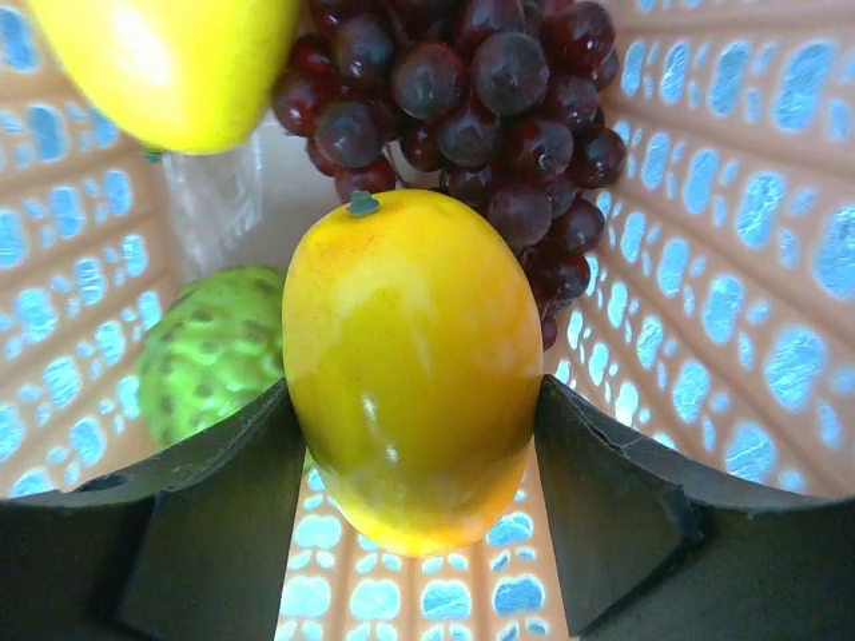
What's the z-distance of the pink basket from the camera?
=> about 10.6 centimeters
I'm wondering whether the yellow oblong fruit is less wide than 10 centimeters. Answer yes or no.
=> yes
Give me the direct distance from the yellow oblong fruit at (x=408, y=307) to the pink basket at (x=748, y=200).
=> about 7.4 centimeters
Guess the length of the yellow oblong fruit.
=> about 9.2 centimeters
